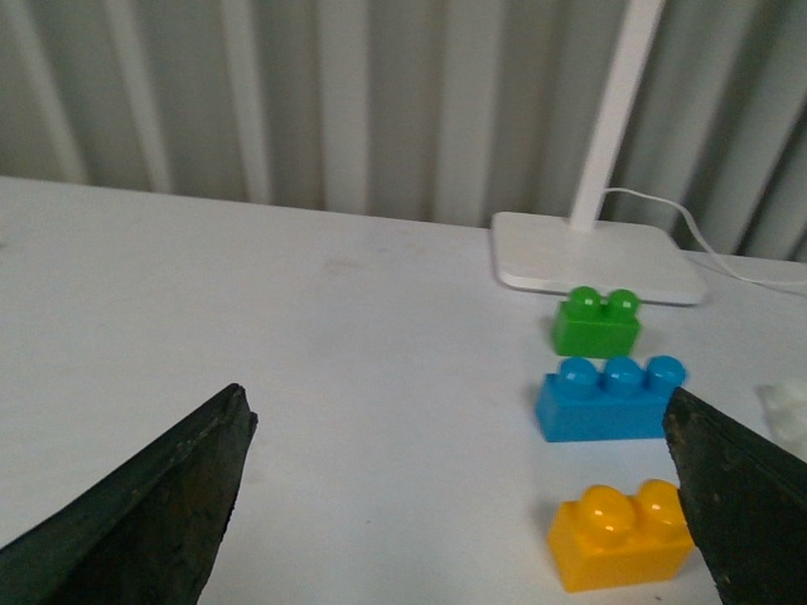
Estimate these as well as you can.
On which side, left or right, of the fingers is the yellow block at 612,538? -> Right.
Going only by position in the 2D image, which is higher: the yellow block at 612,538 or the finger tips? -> The finger tips.
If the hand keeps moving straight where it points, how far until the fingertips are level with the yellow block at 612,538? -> 0.072 m.
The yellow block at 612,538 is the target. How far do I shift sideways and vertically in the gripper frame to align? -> 0.089 m to the right and 0.146 m down.
